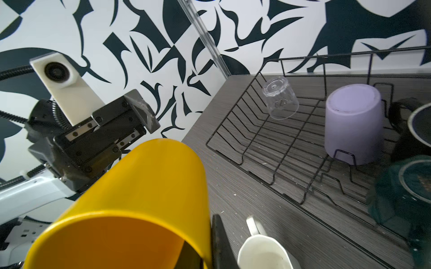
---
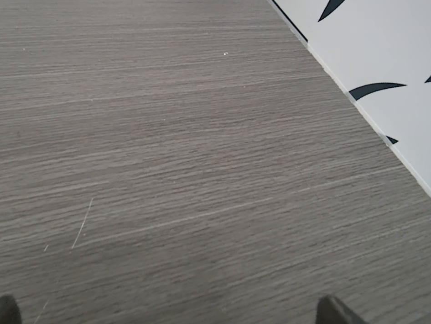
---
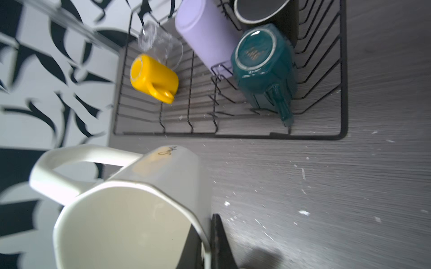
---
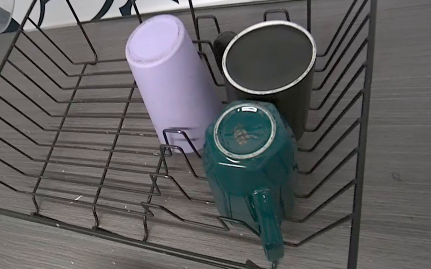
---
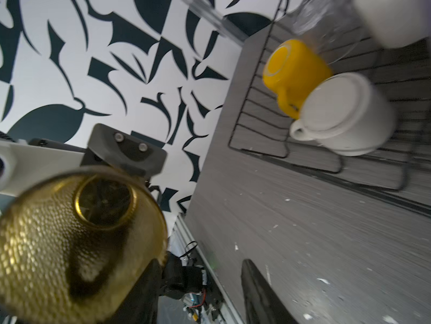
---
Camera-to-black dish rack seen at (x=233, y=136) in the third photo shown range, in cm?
Approximately 32.6 cm.
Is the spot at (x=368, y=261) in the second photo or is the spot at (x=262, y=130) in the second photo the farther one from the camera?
The spot at (x=262, y=130) in the second photo.
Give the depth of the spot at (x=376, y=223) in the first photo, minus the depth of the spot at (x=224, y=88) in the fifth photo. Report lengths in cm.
-49.7 cm.
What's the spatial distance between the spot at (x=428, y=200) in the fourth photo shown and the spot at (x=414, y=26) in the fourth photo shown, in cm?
Approximately 21.0 cm.
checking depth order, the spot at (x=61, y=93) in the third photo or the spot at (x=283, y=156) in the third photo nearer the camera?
The spot at (x=283, y=156) in the third photo.
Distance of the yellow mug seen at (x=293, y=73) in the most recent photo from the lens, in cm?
Approximately 29.9 cm.
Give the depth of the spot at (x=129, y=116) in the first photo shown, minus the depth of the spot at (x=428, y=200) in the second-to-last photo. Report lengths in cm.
-12.6 cm.
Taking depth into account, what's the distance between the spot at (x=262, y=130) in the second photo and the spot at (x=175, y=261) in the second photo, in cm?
Approximately 12.3 cm.
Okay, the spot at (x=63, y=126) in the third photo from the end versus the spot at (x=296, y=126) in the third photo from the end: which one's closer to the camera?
The spot at (x=296, y=126) in the third photo from the end.
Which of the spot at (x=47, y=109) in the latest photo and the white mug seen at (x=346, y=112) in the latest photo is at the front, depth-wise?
The white mug seen at (x=346, y=112) in the latest photo.
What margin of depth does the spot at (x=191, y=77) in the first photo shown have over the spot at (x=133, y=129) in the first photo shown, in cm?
Approximately 49.7 cm.
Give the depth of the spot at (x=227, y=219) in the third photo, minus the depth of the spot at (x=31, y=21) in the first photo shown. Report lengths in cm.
-12.6 cm.
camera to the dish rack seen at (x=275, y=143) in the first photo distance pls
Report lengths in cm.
Approximately 43.6 cm.
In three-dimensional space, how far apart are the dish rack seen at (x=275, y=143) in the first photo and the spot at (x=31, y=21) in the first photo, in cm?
Approximately 77.8 cm.
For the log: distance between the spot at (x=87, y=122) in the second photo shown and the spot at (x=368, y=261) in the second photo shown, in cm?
Approximately 19.8 cm.
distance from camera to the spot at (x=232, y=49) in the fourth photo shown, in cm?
Approximately 33.8 cm.
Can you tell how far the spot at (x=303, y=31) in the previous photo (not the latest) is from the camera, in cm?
Approximately 33.3 cm.
